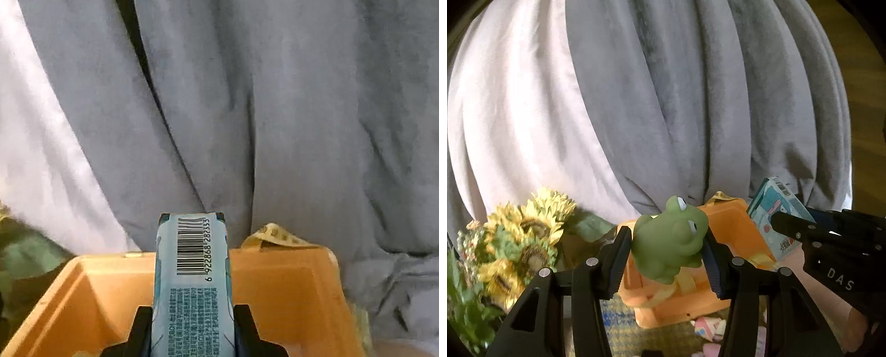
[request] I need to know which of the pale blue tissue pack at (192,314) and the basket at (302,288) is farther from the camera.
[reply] basket
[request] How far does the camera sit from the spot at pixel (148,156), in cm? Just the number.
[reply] 34.8
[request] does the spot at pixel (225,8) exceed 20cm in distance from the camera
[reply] Yes.
